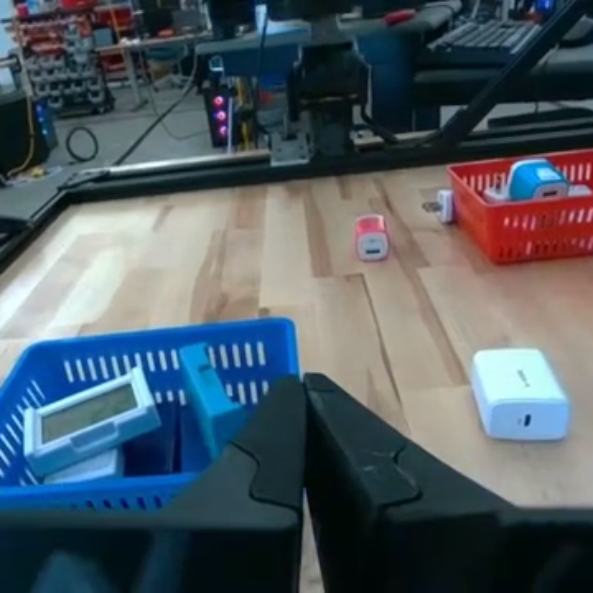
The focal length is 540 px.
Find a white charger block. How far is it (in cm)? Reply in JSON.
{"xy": [521, 397], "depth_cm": 26.4}
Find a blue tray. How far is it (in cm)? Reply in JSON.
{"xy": [254, 340], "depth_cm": 29.8}
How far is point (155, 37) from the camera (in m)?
4.667
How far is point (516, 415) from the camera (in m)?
0.266
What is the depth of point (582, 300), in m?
0.376
